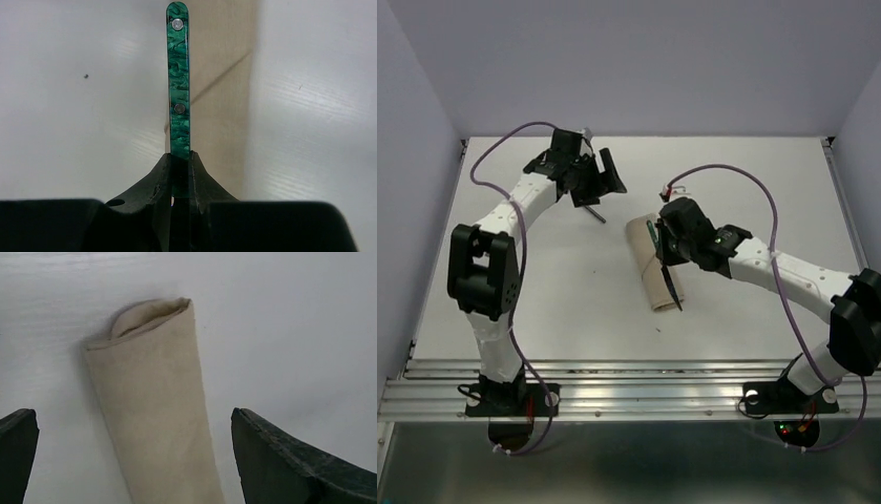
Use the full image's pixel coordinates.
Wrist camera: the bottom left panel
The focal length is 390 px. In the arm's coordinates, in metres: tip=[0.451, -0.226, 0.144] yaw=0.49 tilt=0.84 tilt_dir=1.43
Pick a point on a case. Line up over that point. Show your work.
Case: at (161, 446)
Going straight down, the gripper lands at: (31, 357)
Error right in the picture: about 0.090 m
Error up in the picture: about -0.078 m
Picture right, in the arm's axes = (cos(yaw), sin(yaw)) = (cos(0.49), sin(0.49)) = (0.882, 0.471)
Picture up, in the arm's axes = (-sin(yaw), cos(yaw)) = (-0.471, 0.882)
Move = error right * picture right + error up * picture up = 0.090 * (0.882, 0.471) + (-0.078) * (-0.471, 0.882) = (0.116, -0.026) m
Goal = tip + move = (0.451, -0.226) + (0.116, -0.026) = (0.567, -0.252) m
Length of the move = sqrt(0.116^2 + (-0.026)^2) = 0.119 m
Lined up before the move (within 0.02 m)? 0.119 >= 0.02, so no
